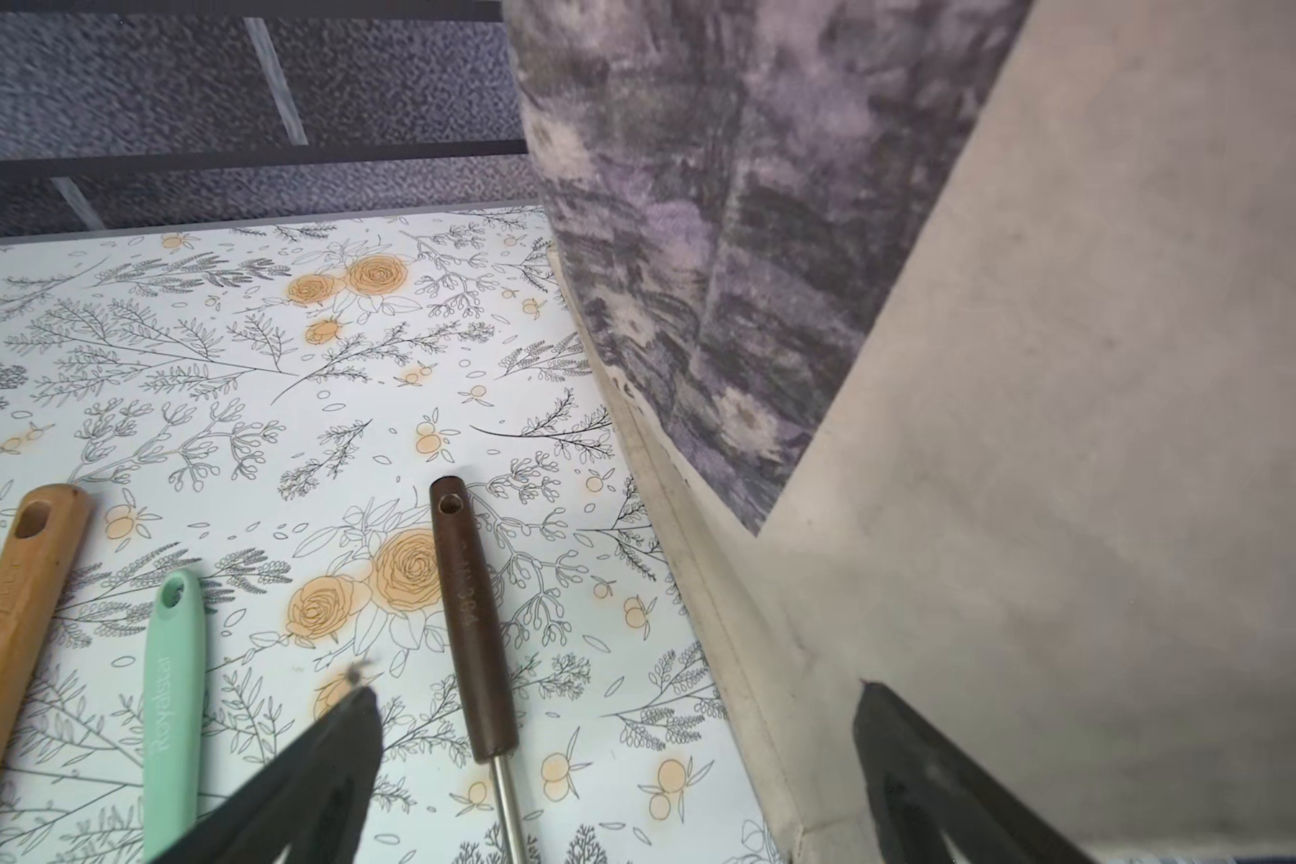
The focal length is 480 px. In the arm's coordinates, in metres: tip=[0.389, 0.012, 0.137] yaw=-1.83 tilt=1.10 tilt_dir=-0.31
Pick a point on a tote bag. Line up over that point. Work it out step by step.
Tote bag: at (963, 376)
Going straight down, the gripper lands at: (583, 766)
Gap right in the image ≈ 0.058 m
Gap up in the image ≈ 0.043 m
Image right, in the arm's axes = (cos(yaw), sin(yaw)) = (cos(-1.83), sin(-1.83)) = (-0.256, -0.967)
Image up, in the arm's axes = (-sin(yaw), cos(yaw)) = (0.967, -0.256)
Move = gap right · image right + gap up · image up = 0.058 · (-0.256, -0.967) + 0.043 · (0.967, -0.256) = (0.027, -0.067) m
Goal = tip + move = (0.389, 0.012) + (0.027, -0.067) = (0.416, -0.055) m
Length of the move = √(0.027² + (-0.067)²) = 0.072 m
Lined up to begin with (within 0.02 m)? 0.072 ≥ 0.02, so no
